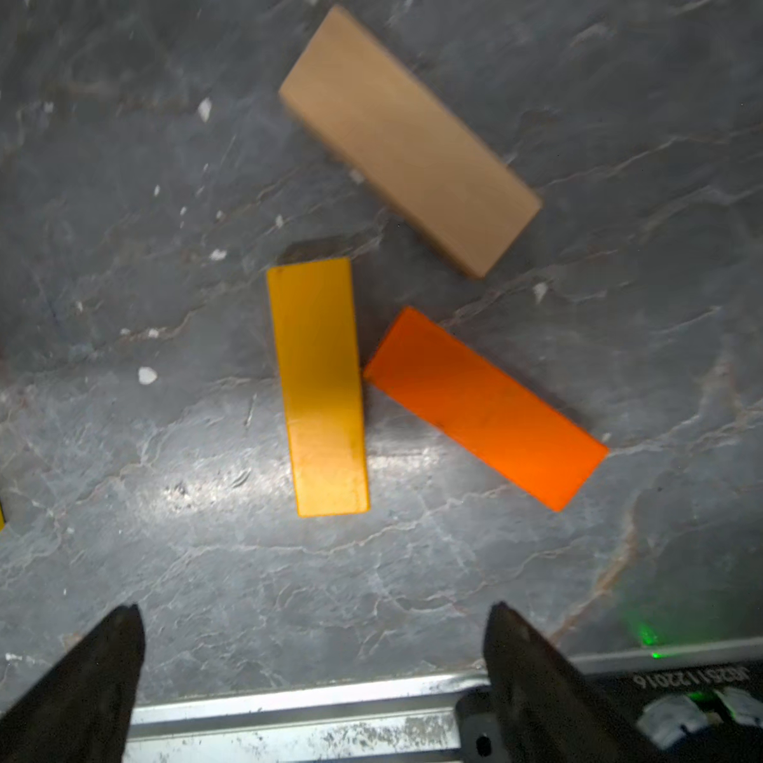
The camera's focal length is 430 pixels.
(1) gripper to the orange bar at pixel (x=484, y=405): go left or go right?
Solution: right
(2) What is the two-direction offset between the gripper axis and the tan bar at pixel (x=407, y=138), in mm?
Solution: 25 millimetres right and 92 millimetres up
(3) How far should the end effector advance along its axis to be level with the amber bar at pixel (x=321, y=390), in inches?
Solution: approximately 3.1 inches
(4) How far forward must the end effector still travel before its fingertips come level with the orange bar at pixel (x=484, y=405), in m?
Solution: approximately 0.075 metres
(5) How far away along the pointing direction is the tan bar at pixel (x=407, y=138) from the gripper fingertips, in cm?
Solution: approximately 9.7 centimetres
